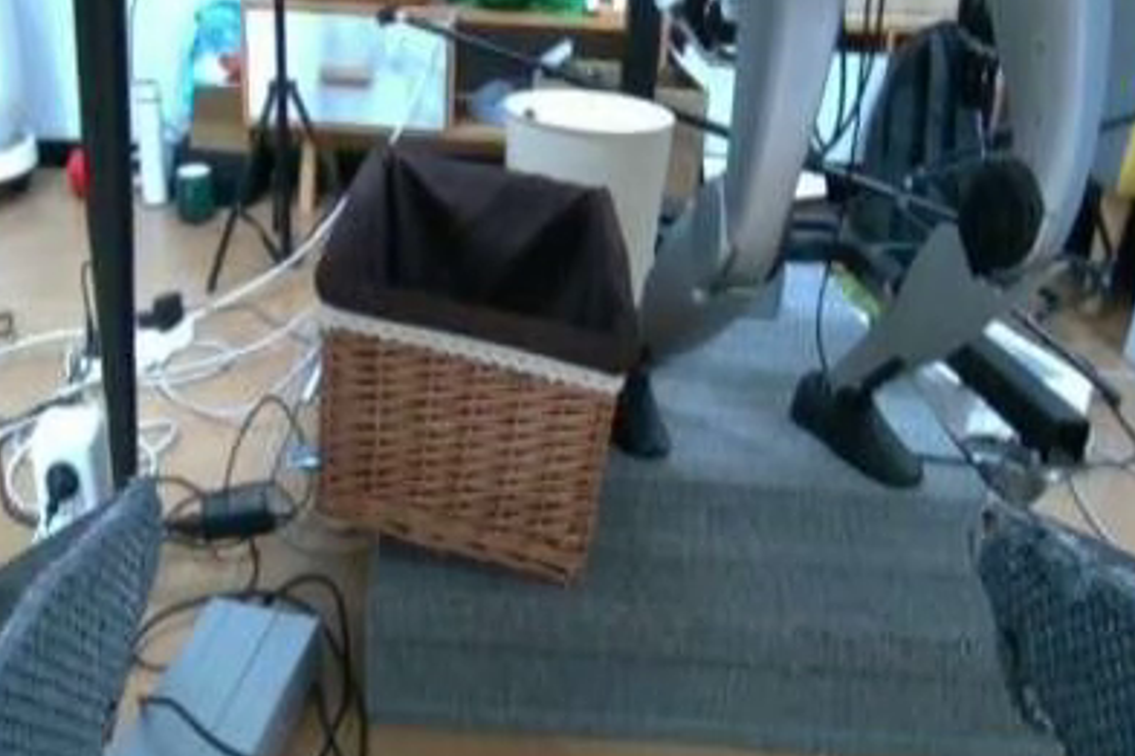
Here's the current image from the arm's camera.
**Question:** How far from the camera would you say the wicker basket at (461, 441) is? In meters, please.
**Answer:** Looks like 0.946 m.

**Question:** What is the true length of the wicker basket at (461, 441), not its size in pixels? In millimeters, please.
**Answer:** Roughly 287 mm at its longest.

